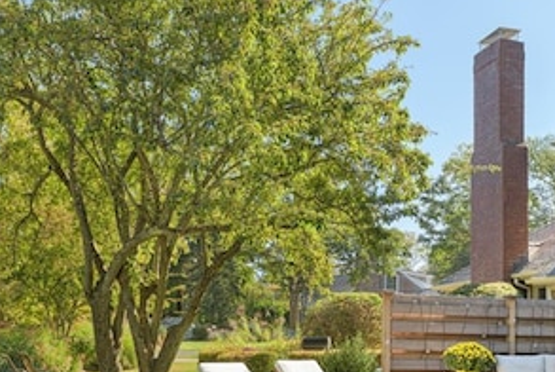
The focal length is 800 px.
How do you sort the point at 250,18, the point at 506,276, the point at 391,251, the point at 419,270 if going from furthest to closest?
the point at 419,270 > the point at 506,276 > the point at 391,251 > the point at 250,18

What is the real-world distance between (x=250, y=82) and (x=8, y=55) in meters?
3.34

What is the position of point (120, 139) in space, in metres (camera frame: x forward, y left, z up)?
(12.92, 2.41, 0.70)

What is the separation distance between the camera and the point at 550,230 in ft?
71.8

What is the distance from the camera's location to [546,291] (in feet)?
57.5

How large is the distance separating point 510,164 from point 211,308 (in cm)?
2740

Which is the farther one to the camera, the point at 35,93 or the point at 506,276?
the point at 506,276

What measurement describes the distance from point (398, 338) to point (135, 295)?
701 cm

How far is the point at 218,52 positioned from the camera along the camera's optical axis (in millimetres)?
11462

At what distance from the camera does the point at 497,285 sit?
17714 mm

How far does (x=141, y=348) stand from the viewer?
47.6ft

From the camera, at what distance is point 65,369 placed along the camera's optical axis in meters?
20.4

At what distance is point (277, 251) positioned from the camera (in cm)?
1729

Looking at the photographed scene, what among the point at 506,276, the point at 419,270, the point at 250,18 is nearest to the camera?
the point at 250,18

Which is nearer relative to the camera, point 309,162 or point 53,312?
point 309,162

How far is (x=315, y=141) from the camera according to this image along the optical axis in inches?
502

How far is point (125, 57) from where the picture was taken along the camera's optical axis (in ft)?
38.7

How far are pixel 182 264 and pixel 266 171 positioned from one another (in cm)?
2463

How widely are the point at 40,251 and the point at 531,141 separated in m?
32.6

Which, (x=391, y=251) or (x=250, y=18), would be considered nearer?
(x=250, y=18)

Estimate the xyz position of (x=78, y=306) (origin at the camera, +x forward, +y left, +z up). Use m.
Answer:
(21.56, 5.17, -3.19)

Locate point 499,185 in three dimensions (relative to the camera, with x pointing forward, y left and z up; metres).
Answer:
(19.19, -5.45, 0.04)

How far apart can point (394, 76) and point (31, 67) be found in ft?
18.4
